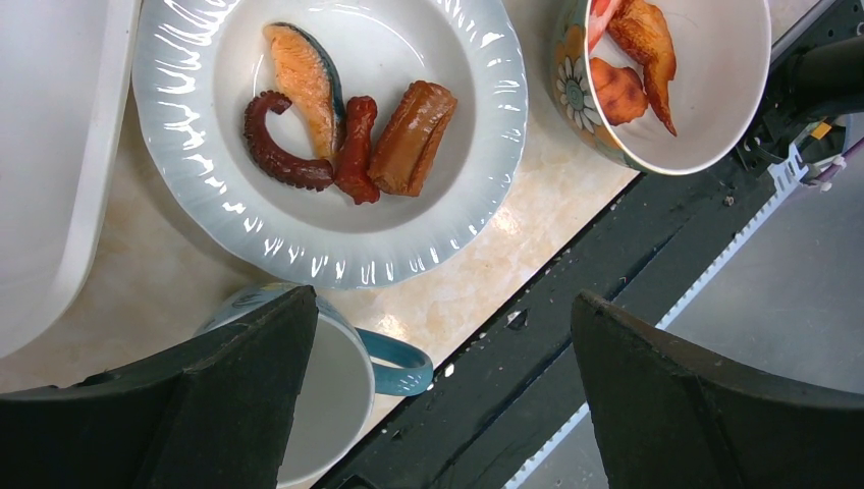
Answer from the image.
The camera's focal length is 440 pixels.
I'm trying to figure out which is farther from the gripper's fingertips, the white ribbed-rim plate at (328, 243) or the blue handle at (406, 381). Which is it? the white ribbed-rim plate
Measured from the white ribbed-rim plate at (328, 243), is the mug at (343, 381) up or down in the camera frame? down
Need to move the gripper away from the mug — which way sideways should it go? right
